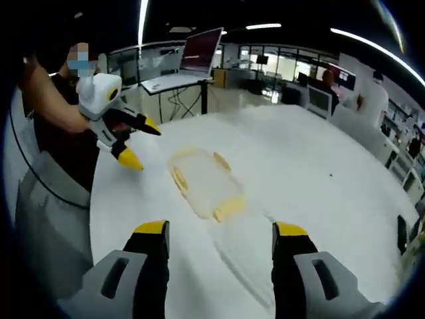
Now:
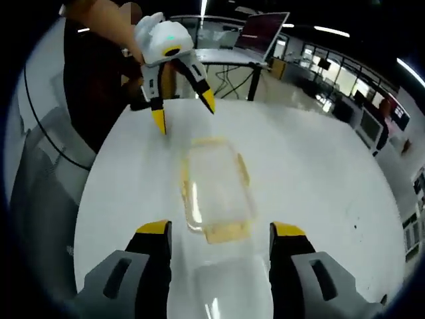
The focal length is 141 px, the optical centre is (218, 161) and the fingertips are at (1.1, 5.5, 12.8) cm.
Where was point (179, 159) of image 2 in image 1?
[167, 170]
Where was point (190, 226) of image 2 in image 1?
[199, 214]
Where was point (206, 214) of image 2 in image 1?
[207, 202]
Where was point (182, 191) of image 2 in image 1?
[181, 191]
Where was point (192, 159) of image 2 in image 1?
[179, 166]
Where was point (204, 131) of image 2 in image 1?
[178, 146]
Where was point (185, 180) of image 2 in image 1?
[181, 181]
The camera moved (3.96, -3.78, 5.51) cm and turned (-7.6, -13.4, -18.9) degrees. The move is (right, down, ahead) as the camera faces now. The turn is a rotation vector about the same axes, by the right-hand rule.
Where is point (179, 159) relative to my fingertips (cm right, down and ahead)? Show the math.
In image 1: (167, 170)
Lens distortion: small
Corrected for the turn = (167, 170) rotated by (7.6, 13.4, 18.9) degrees = (204, 141)
Disparity in x = 204 − 179 = 25 px
Pixels from centre = 204 − 218 = -14 px
Depth = (focal length × move right − pixels from centre × move ahead) ÷ disparity = (141 × 3.96 − (-14) × 5.51) ÷ 25 = (558.36 − (-77.14)) ÷ 25 = 635.5 ÷ 25 = 25.4 cm
Right of the camera ≈ -7.1 cm
Down from the camera ≈ -0.5 cm
From the fingertips = (right, down, depth) − fingertips = (-7.1, -0.5, 25.4) − (1.1, 5.5, 12.8) = (-8.2, -6.0, 12.6) cm
Between the fingers? no
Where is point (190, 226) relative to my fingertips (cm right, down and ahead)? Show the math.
In image 1: (199, 214)
Lens distortion: small
Corrected for the turn = (199, 214) rotated by (7.6, 13.4, 18.9) degrees = (219, 190)
Disparity in y = 190 − 226 = -36 px
Pixels from centre = 190 − 161 = 29 px
Depth = (focal length × move down − pixels from centre × move ahead) ÷ disparity = (141 × (-3.78) − 29 × 5.51) ÷ (-36) = (-532.98 − 159.79) ÷ (-36) = -692.77 ÷ (-36) = 19.2 cm
Right of the camera ≈ -4.2 cm
Down from the camera ≈ 9.6 cm
From the fingertips = (right, down, depth) − fingertips = (-4.2, 9.6, 19.2) − (1.1, 5.5, 12.8) = (-5.3, 4.1, 6.4) cm
Between the fingers? no
